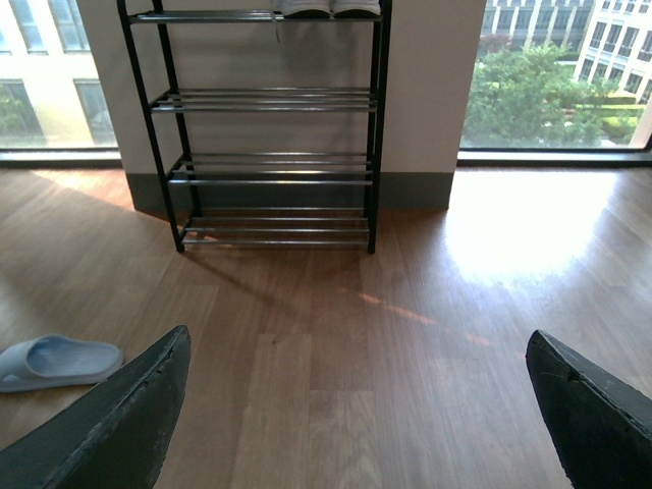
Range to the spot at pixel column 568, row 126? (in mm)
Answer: 1497 millimeters
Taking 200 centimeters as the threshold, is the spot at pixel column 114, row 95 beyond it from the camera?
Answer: no
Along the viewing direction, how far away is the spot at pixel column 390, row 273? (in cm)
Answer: 95.9 centimeters
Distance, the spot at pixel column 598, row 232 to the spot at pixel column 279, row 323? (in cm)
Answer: 92.8 centimeters
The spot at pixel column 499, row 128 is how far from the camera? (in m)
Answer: 1.502 meters
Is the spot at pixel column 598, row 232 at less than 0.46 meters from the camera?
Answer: no
